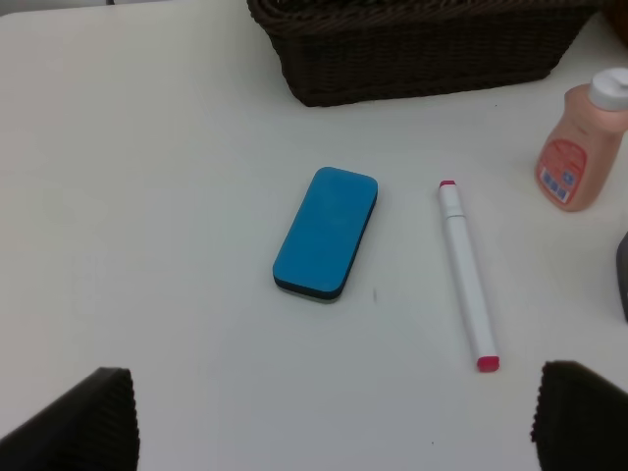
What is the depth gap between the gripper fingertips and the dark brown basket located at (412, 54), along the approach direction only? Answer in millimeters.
384 mm
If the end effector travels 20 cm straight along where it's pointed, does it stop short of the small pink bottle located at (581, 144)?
yes
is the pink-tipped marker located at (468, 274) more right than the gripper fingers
yes
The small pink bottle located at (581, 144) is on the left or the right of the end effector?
right
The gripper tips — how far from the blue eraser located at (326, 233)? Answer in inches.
11.5 in
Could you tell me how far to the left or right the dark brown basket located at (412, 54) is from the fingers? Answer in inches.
2.8 in right
